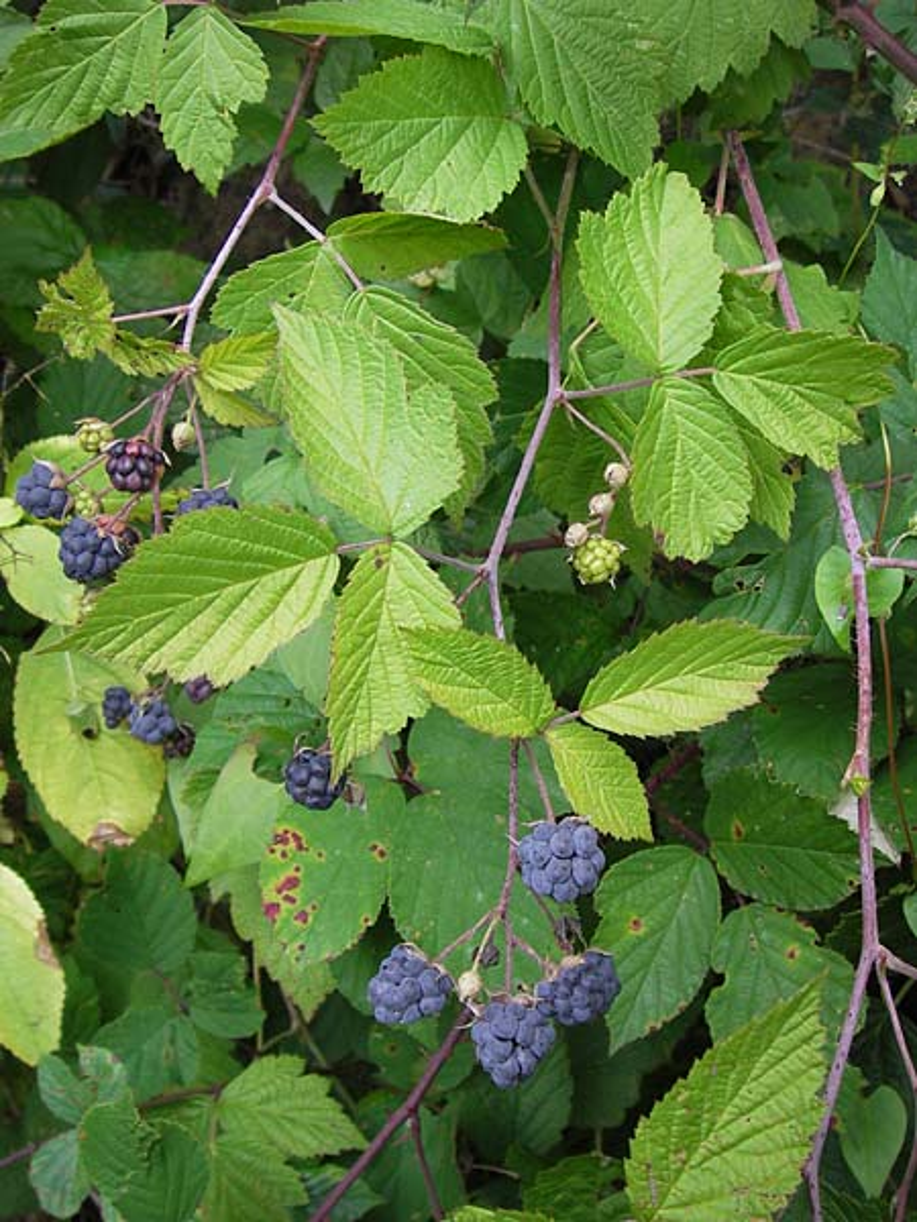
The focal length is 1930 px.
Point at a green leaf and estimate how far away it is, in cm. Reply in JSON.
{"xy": [214, 593], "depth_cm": 38.9}
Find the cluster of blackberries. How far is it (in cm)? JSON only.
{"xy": [147, 721], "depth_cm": 48.5}
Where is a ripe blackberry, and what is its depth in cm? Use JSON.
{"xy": [510, 1041], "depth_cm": 38.3}
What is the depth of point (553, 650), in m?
0.537
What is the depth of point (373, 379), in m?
0.396
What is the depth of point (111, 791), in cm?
53.7
